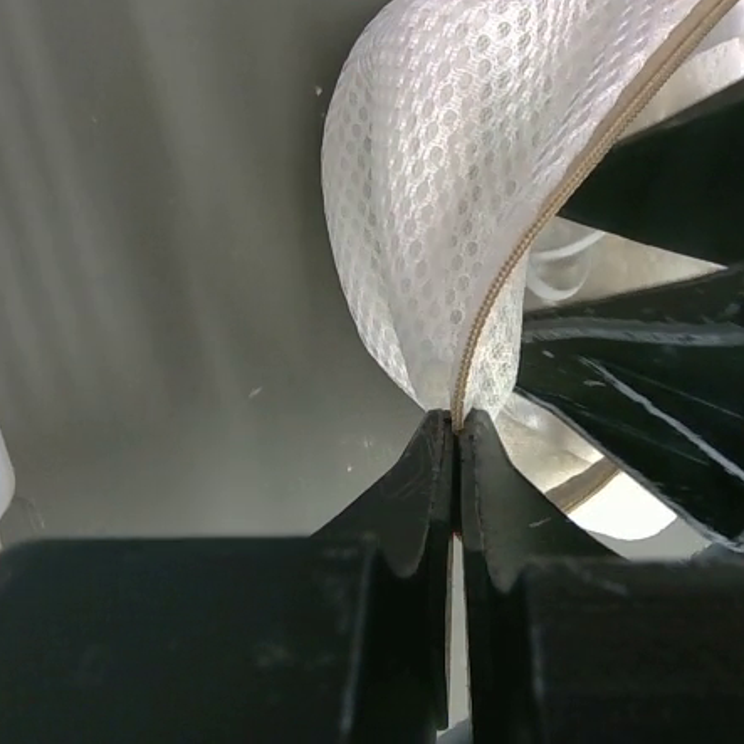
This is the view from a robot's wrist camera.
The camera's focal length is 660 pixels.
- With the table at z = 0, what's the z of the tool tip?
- around 6.8 centimeters
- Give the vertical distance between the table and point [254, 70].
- around 0.0 centimeters
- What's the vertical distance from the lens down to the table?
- around 19.5 centimeters
